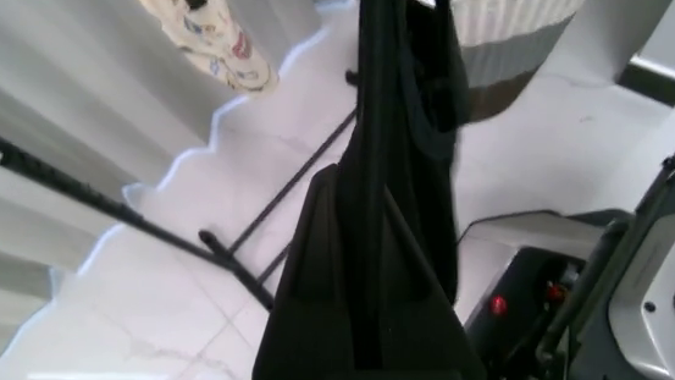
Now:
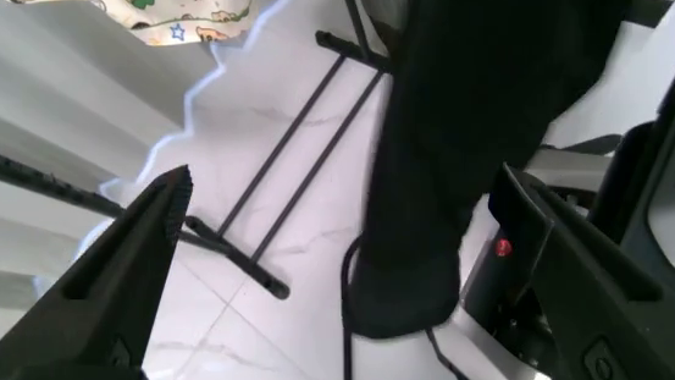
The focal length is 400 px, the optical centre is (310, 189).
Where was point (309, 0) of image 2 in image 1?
[343, 39]
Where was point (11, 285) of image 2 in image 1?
[30, 274]
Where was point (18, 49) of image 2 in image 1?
[72, 61]
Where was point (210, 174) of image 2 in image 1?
[229, 191]
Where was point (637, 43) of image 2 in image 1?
[658, 120]
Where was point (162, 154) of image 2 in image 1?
[184, 165]
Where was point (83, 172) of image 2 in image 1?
[109, 174]
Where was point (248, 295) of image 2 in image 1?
[250, 315]
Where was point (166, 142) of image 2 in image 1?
[189, 155]
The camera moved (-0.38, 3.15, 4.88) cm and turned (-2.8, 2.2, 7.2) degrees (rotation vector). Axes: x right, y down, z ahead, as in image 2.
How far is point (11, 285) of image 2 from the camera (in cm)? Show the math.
Same point in image 1: (30, 274)
Lens distortion: small
Without the rotation = (30, 274) rotated by (2.8, -2.2, -7.2) degrees = (22, 292)
Disparity in x = 22 - 11 = 11 px
Pixels from centre = 22 - 310 = -288 px
Depth = (focal length · move right - pixels from centre · move ahead) / disparity = (400 · (-0.38) - (-288) · 4.88) / 11 = (-152 - (-1405.44)) / 11 = 1253.44 / 11 = 113.9 cm
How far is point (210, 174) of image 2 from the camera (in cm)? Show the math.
Same point in image 1: (229, 191)
Lens distortion: small
Without the rotation = (229, 191) rotated by (2.8, -2.2, -7.2) degrees = (213, 183)
Disparity in y = 183 - 174 = 9 px, too small to triangulate
Estimated depth ≈ 124.5 cm
